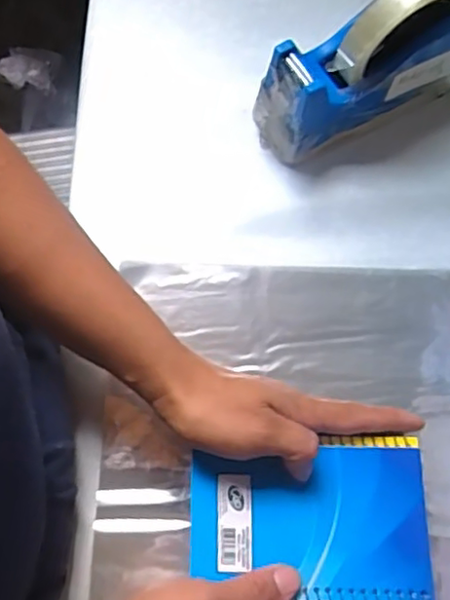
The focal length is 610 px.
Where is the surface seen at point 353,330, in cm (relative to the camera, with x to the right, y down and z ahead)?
(9.0, 1.9, 43.6)

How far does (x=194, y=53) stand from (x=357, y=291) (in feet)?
0.811

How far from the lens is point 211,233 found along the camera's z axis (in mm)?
454

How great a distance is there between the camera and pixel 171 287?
1.451 ft

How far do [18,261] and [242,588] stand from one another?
20.5cm

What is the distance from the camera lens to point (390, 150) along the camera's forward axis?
0.480 meters

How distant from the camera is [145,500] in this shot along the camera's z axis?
40.6cm

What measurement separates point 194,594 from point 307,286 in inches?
8.45

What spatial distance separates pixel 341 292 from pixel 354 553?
17.1 cm

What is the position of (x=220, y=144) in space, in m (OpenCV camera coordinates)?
(-0.004, -0.129, 0.486)

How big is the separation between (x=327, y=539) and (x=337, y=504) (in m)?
0.019

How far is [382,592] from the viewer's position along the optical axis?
34.5cm

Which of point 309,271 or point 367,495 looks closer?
point 367,495

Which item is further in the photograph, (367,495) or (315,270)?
(315,270)

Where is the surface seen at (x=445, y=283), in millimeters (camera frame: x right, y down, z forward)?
(158, -14, 444)

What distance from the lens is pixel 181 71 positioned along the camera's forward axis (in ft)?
1.647

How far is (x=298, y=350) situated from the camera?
0.434 meters

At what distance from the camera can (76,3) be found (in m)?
0.971

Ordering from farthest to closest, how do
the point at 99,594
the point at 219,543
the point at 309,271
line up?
the point at 309,271, the point at 99,594, the point at 219,543

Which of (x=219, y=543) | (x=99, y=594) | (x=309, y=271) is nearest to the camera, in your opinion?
(x=219, y=543)

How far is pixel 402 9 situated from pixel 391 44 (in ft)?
0.110

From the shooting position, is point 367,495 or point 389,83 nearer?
point 367,495

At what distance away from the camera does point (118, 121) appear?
0.498 metres
